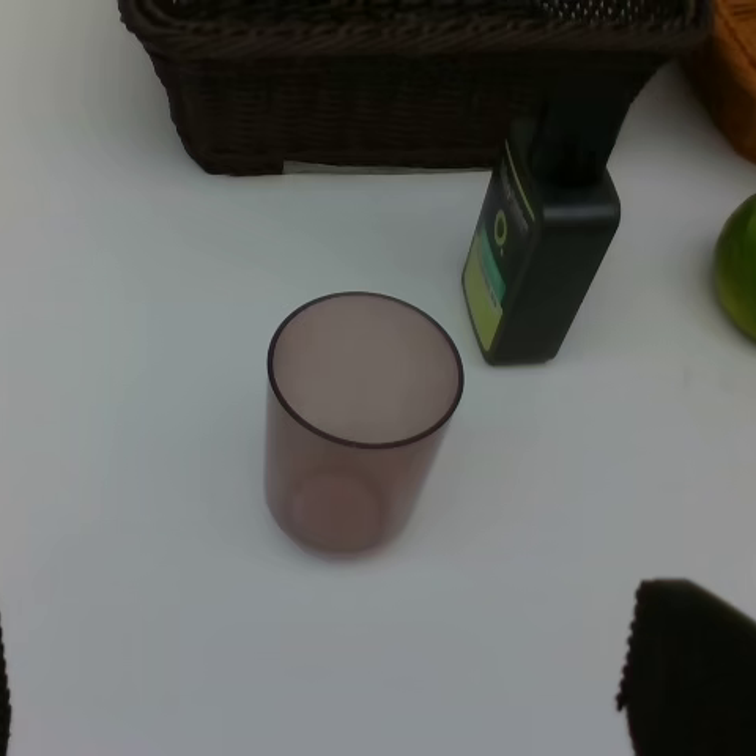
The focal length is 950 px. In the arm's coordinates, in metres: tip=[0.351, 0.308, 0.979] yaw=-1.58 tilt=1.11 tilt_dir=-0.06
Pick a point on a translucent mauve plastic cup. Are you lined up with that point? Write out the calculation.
Translucent mauve plastic cup: at (366, 370)
Spot straight below the gripper: below the image
Offset right in the image ≈ 0.047 m
Offset up in the image ≈ 0.194 m
Image right, in the arm's axes = (cos(yaw), sin(yaw)) = (cos(-1.58), sin(-1.58)) = (-0.009, -1.000)
Image up, in the arm's axes = (-sin(yaw), cos(yaw)) = (1.000, -0.009)
Move = offset right × image right + offset up × image up = 0.047 × (-0.009, -1.000) + 0.194 × (1.000, -0.009) = (0.194, -0.049) m
Target = tip + move = (0.351, 0.308) + (0.194, -0.049) = (0.545, 0.259) m
Length of the move = √(0.194² + (-0.049)²) = 0.200 m
Lined up (within 0.02 m)? 0.200 ≥ 0.02, so no
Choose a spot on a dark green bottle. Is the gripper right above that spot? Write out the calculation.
Dark green bottle: at (548, 224)
Spot straight below the gripper: below the image
Offset right in the image ≈ 0.119 m
Offset up in the image ≈ 0.244 m
Image right, in the arm's axes = (cos(yaw), sin(yaw)) = (cos(-1.58), sin(-1.58)) = (-0.009, -1.000)
Image up, in the arm's axes = (-sin(yaw), cos(yaw)) = (1.000, -0.009)
Move = offset right × image right + offset up × image up = 0.119 × (-0.009, -1.000) + 0.244 × (1.000, -0.009) = (0.243, -0.121) m
Target = tip + move = (0.351, 0.308) + (0.243, -0.121) = (0.594, 0.187) m
Length of the move = √(0.243² + (-0.121)²) = 0.271 m
Lined up (within 0.02 m)? 0.271 ≥ 0.02, so no
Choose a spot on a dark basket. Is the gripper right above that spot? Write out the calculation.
Dark basket: at (274, 82)
Spot straight below the gripper: below the image
Offset right in the image ≈ 0.010 m
Offset up in the image ≈ 0.376 m
Image right, in the arm's axes = (cos(yaw), sin(yaw)) = (cos(-1.58), sin(-1.58)) = (-0.009, -1.000)
Image up, in the arm's axes = (-sin(yaw), cos(yaw)) = (1.000, -0.009)
Move = offset right × image right + offset up × image up = 0.010 × (-0.009, -1.000) + 0.376 × (1.000, -0.009) = (0.376, -0.013) m
Target = tip + move = (0.351, 0.308) + (0.376, -0.013) = (0.727, 0.295) m
Length of the move = √(0.376² + (-0.013)²) = 0.376 m
Lined up (within 0.02 m)? 0.376 ≥ 0.02, so no
